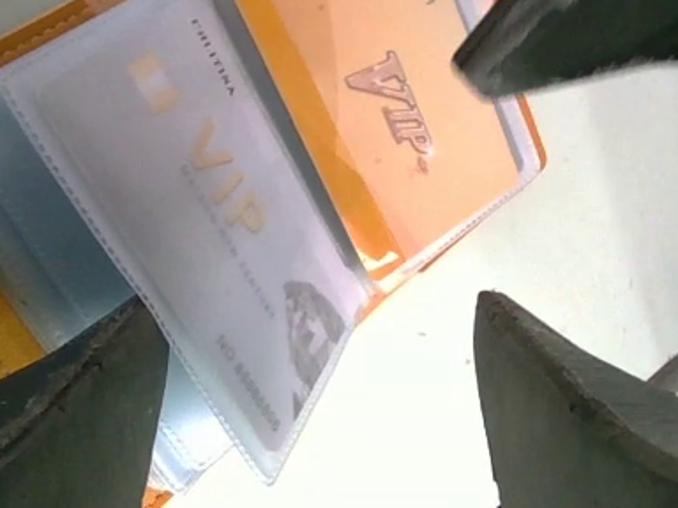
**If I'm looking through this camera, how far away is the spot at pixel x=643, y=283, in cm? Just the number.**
27.5

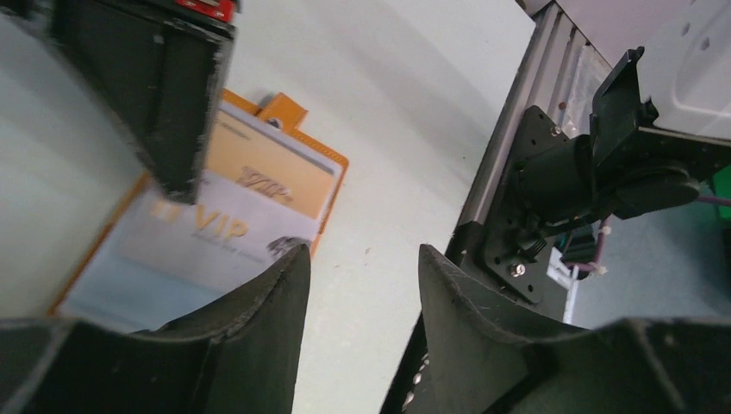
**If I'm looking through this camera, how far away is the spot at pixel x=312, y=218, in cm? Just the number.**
22.2

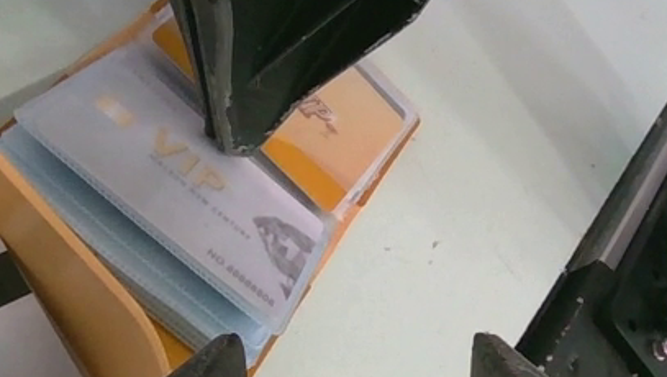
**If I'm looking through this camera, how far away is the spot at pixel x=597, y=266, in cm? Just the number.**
33.4

